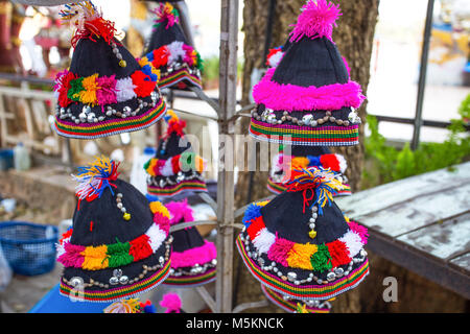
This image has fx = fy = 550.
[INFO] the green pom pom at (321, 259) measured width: 4.2 centimetres
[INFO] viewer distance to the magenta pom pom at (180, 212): 121.4 centimetres
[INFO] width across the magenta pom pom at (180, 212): 6.8 centimetres
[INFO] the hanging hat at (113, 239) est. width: 18.0 centimetres
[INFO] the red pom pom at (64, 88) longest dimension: 5.6 centimetres
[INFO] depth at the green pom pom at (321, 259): 84.5 centimetres
